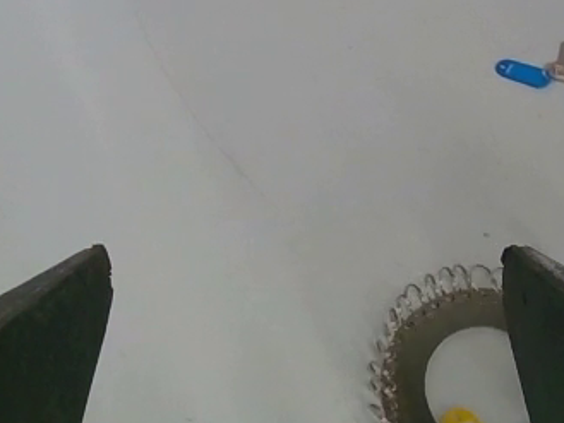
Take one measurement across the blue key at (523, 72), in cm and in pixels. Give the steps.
Actual span ≈ 4.9 cm
Edges: (496, 64), (551, 81)
Span in pixels = √((551 − 496)² + (81 − 64)²) = 58 px
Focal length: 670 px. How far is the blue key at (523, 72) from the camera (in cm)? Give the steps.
Distance from the camera = focal length × actual span ÷ span in pixels = 670 × 4.9 ÷ 58 = 56.6 cm
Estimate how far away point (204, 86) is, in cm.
56.2
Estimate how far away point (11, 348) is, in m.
0.100
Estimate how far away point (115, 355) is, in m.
0.417
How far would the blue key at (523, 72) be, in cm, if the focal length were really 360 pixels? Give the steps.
Distance from the camera = focal length × actual span ÷ span in pixels = 360 × 4.9 ÷ 58 = 30.4 cm
